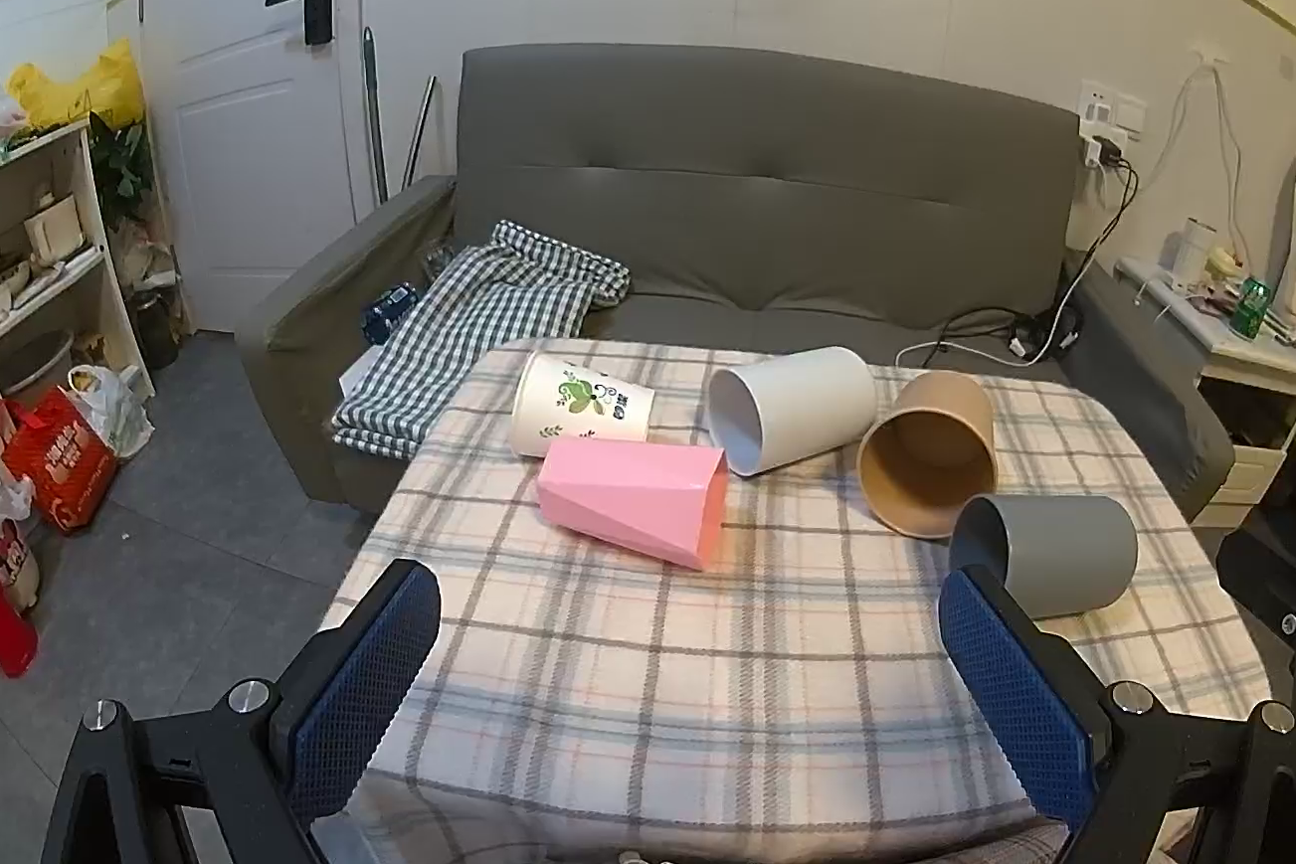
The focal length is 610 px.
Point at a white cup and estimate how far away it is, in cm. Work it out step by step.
Pixel: (563, 397)
Edges: (515, 399), (647, 435)
Size in pixels = √((647 - 515)² + (435 - 399)²) = 137 px
Physical size ≈ 8.2 cm
Distance from the camera = focal length · physical size / size in pixels = 610 · 8.2 / 137 = 36.5 cm
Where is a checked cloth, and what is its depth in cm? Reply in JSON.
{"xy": [519, 284], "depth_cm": 94.5}
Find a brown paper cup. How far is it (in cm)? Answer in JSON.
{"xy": [928, 459], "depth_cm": 41.3}
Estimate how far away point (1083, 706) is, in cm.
6.2
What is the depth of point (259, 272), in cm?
136.5
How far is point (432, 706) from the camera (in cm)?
24.2
